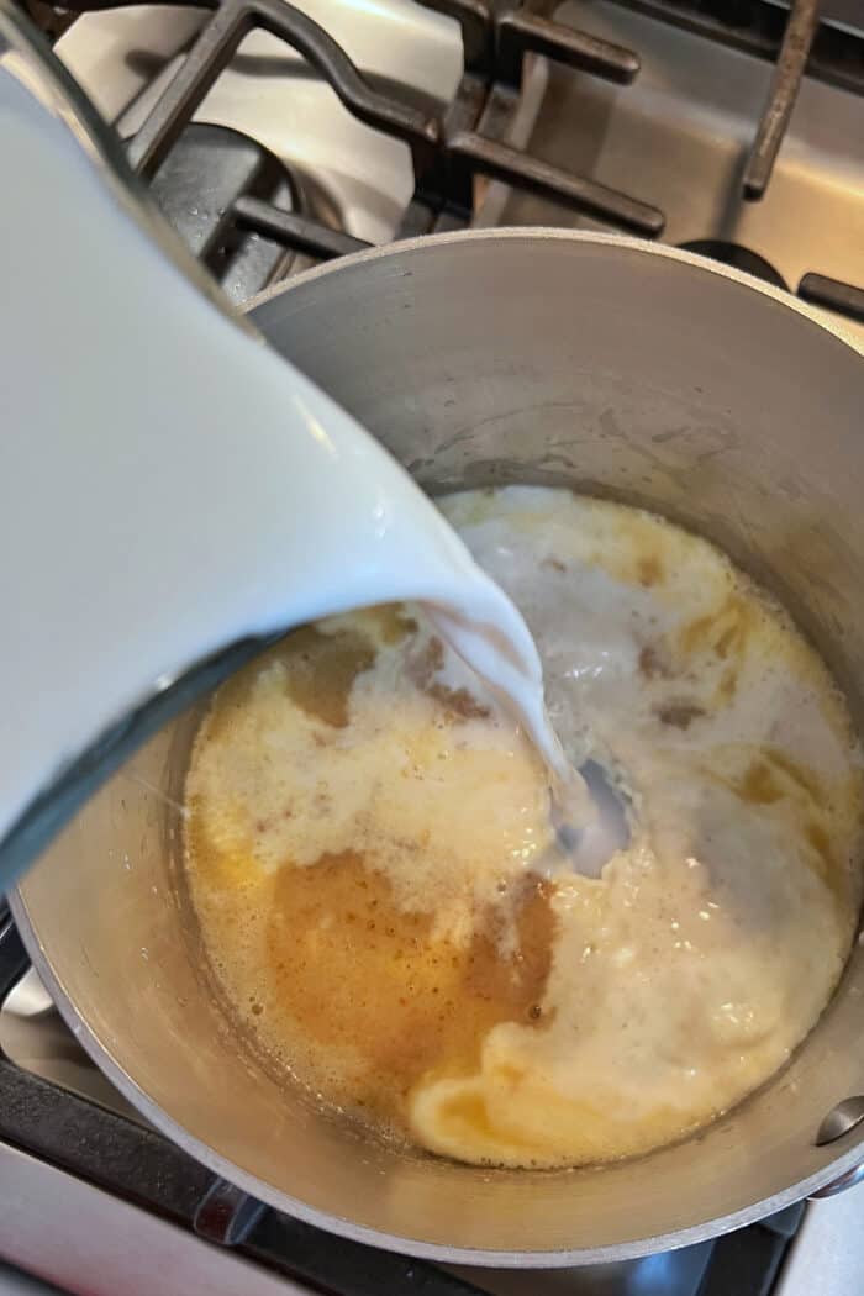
Question: How far off is the burner cap at (736, 258) from whoever took this picture?
Answer: Roughly 65.2 cm

